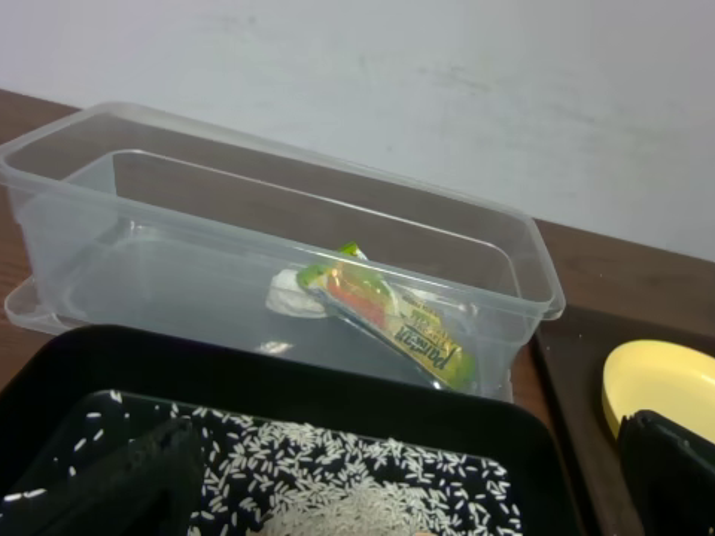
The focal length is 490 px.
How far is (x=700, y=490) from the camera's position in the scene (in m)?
0.061

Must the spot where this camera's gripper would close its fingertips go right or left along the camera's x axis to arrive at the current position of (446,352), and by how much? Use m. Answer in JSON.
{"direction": "right", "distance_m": 0.044}

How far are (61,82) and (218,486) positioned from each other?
1.733 feet

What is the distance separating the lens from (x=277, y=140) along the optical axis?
1.931 ft

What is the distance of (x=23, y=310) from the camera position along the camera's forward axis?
307 mm

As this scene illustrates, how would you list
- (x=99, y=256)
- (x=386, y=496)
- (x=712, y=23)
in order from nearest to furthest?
(x=386, y=496)
(x=99, y=256)
(x=712, y=23)

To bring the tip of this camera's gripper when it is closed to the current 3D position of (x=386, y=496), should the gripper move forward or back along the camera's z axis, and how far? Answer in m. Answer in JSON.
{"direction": "forward", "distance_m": 0.161}

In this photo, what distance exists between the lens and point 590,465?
0.975ft

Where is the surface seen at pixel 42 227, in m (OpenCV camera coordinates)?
(-0.165, -0.022, 0.271)

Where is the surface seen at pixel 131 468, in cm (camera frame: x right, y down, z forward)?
(-3.6, 3.2, 8.1)

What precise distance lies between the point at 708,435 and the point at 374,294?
28.6 centimetres

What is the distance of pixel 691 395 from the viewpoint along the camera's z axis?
1.217ft

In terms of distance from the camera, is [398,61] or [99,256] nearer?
[99,256]

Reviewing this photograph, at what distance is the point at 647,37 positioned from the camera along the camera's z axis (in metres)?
0.496

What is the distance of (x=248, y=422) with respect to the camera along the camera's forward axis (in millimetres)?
278

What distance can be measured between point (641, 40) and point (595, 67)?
0.177 feet

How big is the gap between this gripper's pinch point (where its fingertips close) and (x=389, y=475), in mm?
189

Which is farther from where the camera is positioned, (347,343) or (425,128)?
(425,128)

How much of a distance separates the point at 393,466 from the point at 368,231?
17.9 cm

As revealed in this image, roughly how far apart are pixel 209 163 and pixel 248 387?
180mm

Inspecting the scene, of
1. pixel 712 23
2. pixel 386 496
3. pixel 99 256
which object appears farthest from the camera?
pixel 712 23

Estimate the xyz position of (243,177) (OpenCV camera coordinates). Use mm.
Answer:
(-84, -67, 373)

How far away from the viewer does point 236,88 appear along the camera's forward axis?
1.843 ft

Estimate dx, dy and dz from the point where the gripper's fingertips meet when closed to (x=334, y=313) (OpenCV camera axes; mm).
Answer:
(-21, -8, 180)

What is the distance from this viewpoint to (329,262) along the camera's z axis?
25.6cm

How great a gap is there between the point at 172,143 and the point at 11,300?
14.3 centimetres

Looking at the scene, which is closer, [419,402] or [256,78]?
[419,402]
